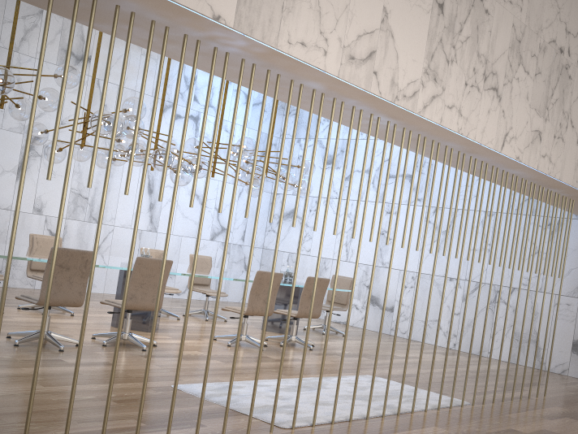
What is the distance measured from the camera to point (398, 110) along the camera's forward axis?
5635 mm

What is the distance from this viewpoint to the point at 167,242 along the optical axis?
4.24m

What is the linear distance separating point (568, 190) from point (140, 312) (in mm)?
5428

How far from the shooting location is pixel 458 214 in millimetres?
13052

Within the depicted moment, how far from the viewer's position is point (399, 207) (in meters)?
6.06

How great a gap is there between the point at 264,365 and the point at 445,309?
5.91 m

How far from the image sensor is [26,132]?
8507 mm

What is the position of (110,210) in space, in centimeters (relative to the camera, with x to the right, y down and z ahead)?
(-323, -12, 1304)

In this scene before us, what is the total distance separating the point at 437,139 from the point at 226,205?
29.6ft

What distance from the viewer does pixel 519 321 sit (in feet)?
39.5

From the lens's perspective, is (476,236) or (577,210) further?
(577,210)

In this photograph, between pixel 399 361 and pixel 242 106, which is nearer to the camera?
pixel 399 361

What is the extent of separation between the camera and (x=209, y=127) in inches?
576

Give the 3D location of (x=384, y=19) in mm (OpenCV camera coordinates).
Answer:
(683, -1415, 5209)

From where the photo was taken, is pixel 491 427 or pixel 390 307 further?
pixel 390 307

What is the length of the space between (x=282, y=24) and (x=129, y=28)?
0.98 m

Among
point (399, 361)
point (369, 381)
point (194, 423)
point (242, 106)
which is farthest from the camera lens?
point (242, 106)

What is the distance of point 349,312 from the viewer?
5.66 metres

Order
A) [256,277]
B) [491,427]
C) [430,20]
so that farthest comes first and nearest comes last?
[256,277] > [491,427] > [430,20]

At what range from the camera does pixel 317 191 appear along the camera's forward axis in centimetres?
1530

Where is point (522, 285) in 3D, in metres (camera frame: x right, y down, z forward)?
(3.92, 1.15, 12.09)

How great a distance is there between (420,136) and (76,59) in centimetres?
797

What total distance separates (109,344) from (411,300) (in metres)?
7.11
